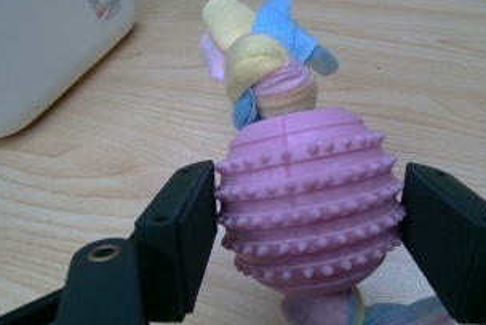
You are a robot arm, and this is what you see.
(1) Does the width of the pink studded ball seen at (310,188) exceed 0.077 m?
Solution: Nope
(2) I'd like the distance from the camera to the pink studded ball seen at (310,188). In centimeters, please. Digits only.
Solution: 8.1
